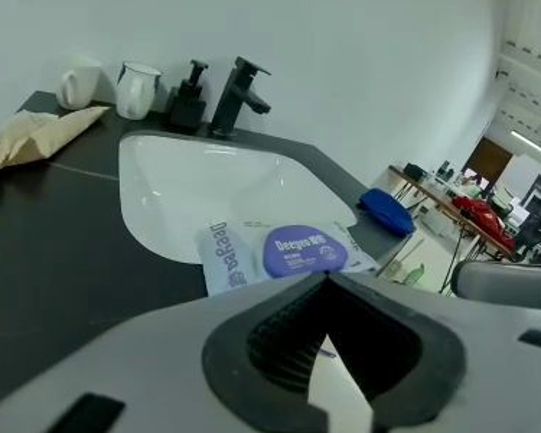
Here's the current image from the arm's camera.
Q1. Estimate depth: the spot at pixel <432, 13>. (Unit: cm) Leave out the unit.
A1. 53.1

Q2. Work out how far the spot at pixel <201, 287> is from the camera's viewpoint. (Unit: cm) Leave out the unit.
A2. 20.5

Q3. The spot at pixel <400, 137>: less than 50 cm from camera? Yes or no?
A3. no

